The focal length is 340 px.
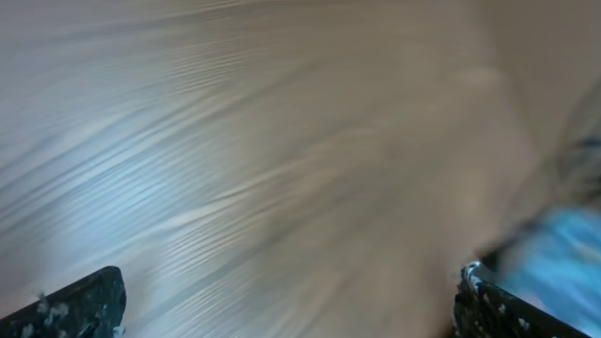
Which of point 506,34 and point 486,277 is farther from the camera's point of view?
point 506,34

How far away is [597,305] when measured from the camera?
930 millimetres

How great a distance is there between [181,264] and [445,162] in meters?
0.511

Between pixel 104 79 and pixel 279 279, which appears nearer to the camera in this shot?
pixel 104 79

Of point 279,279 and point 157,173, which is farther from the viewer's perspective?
point 279,279

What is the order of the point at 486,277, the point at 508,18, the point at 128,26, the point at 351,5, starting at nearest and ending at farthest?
the point at 128,26 < the point at 351,5 < the point at 486,277 < the point at 508,18

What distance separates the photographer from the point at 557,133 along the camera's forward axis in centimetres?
84.8

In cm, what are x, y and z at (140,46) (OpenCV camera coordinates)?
(-17.5, -13.4, 36.7)

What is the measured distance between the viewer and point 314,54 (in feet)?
1.674

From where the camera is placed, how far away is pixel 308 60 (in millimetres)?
501

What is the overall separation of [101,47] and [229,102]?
0.477ft

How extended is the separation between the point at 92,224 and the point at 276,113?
0.816 feet

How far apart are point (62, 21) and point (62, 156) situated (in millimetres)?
136

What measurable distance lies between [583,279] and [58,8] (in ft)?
4.148

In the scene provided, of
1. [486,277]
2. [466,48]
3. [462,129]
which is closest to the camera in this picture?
[486,277]

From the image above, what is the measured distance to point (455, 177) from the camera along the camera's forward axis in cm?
66.2

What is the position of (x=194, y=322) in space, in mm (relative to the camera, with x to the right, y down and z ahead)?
(-109, 158, 346)

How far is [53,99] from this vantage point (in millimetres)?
312

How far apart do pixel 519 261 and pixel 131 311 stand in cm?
76.8

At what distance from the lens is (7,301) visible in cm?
26.9

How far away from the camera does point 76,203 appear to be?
1.010 ft

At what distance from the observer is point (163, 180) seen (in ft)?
1.166

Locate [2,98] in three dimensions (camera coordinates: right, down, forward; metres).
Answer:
(-0.261, -0.062, 0.290)
